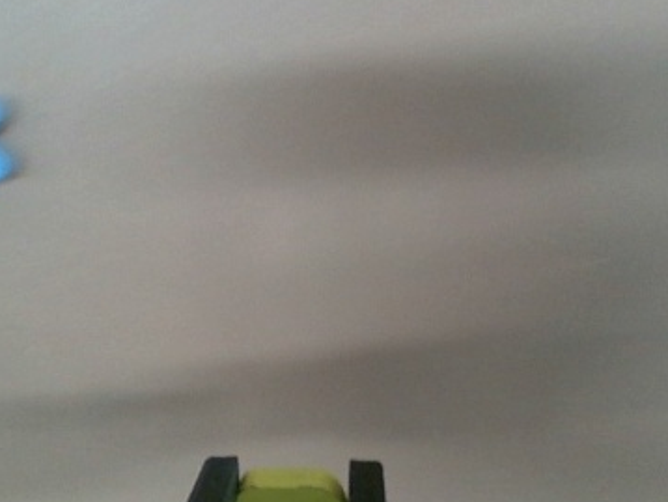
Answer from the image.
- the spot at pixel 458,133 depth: 199 millimeters.
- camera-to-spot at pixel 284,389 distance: 221 millimeters.
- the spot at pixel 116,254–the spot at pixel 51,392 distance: 50 millimeters.
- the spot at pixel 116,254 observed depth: 206 millimeters.
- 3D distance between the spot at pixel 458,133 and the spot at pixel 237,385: 99 millimeters.
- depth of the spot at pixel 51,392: 219 millimeters.
